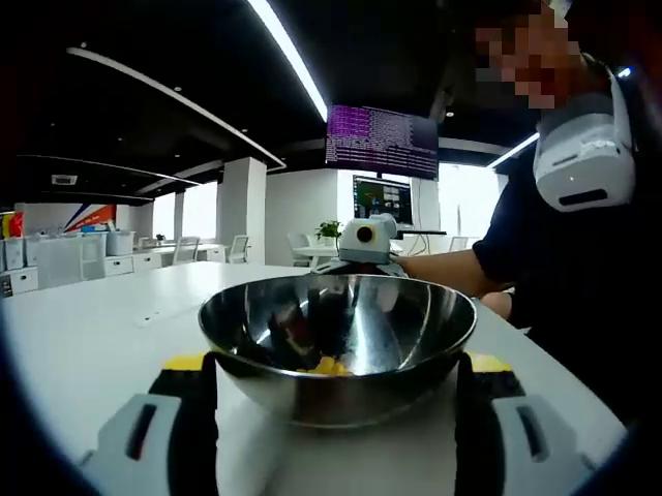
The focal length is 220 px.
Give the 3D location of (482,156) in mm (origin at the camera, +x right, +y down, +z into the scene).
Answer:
(3545, -2357, 4135)

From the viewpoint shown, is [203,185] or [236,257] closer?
[236,257]

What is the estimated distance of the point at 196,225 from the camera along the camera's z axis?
4940 millimetres

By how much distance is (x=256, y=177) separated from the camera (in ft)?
14.084

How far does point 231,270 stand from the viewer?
31.94 inches

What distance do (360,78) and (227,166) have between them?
133.87 inches

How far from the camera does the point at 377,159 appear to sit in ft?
3.179

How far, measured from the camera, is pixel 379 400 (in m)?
0.072

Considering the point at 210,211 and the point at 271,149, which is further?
the point at 210,211

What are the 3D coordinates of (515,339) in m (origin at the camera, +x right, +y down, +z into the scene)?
(0.246, 0.121, 0.210)

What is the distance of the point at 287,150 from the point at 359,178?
3857 millimetres

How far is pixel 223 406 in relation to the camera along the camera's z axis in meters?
0.126

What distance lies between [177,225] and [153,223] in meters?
1.054

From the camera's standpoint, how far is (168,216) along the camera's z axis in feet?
16.477

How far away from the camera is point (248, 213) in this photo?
4.155 metres

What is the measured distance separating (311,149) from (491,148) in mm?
3970

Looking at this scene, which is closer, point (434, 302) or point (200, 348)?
point (434, 302)

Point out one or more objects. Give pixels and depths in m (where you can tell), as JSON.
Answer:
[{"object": "black shirt", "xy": [579, 279]}, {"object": "stainless steel bowl", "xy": [338, 346], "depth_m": 0.194}, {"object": "white desk", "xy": [93, 331]}, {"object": "dark wall screen", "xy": [382, 140], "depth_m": 0.954}]
